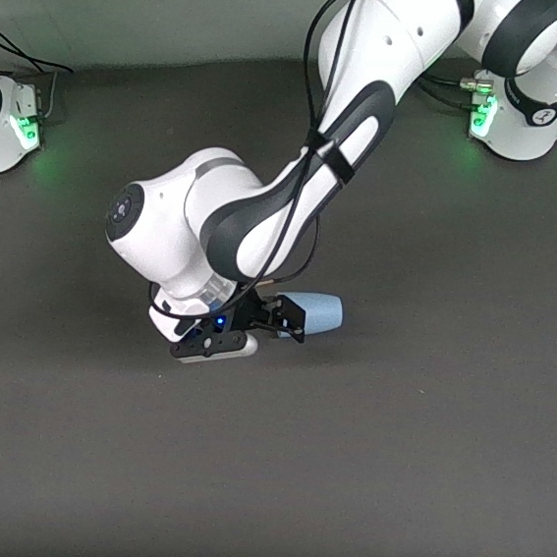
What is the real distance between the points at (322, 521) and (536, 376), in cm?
43.7
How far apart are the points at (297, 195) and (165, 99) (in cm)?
77.3
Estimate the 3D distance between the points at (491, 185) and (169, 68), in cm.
69.6
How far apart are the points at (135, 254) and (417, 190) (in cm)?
70.8
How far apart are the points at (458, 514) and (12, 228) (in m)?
0.944
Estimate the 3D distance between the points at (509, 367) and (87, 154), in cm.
88.7
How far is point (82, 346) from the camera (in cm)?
113.1
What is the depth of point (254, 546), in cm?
100.3
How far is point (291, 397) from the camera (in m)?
1.084
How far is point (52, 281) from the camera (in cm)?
117.7
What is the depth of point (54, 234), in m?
1.212
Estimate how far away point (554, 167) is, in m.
1.216
